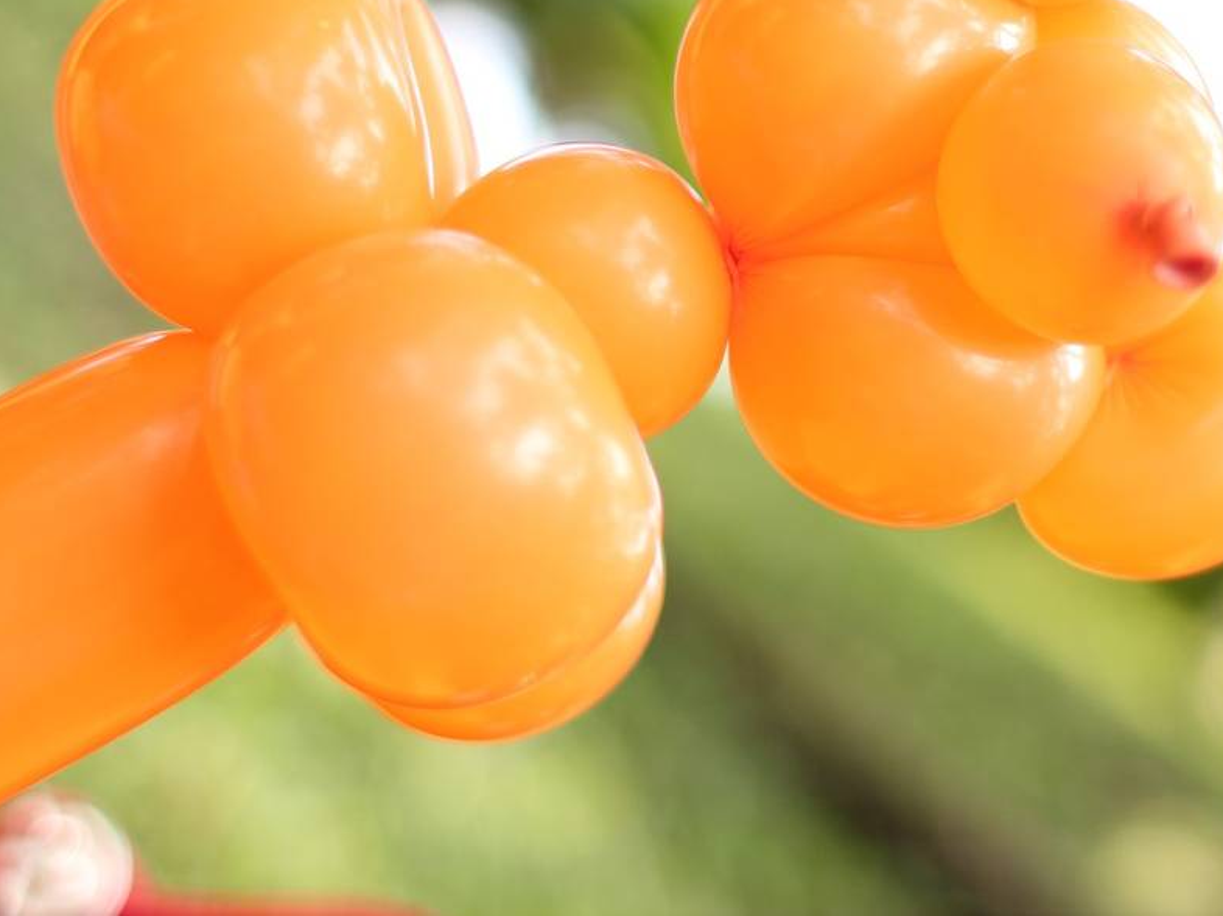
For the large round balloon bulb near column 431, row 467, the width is 2.2 inches.
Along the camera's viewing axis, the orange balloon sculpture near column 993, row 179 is 14.9 inches out.
